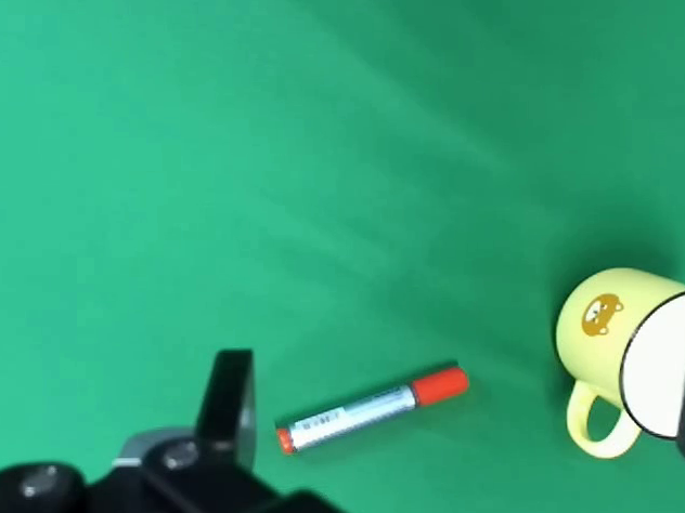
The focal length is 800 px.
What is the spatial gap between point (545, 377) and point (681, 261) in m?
0.124

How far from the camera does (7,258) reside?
43.1 cm

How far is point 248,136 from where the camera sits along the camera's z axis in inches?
17.87

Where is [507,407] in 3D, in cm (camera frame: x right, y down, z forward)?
(11.3, 10.4, 54.4)

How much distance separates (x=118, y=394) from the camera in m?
0.466

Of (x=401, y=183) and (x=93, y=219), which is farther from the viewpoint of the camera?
(x=401, y=183)

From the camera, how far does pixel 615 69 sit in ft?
1.673

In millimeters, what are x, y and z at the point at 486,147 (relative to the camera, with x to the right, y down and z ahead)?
(88, -67, 496)

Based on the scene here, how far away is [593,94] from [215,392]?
43.5 cm

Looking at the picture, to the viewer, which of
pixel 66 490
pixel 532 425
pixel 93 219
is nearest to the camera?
pixel 66 490

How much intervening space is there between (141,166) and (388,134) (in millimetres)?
145

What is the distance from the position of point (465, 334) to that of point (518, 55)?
17.8 cm

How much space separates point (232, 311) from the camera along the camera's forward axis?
474 mm

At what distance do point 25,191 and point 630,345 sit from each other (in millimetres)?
351

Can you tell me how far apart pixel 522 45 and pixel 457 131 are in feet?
0.211

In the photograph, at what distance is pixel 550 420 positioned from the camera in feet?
1.826

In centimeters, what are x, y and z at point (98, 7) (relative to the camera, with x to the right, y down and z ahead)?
(-12.8, -13.0, 41.8)

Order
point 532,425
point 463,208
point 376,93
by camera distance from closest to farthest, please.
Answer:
point 376,93 < point 463,208 < point 532,425

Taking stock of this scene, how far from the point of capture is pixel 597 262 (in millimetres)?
539

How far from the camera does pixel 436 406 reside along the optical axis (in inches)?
20.82

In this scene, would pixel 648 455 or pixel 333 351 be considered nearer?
pixel 333 351

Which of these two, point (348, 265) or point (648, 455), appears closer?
point (348, 265)

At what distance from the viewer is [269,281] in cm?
47.6
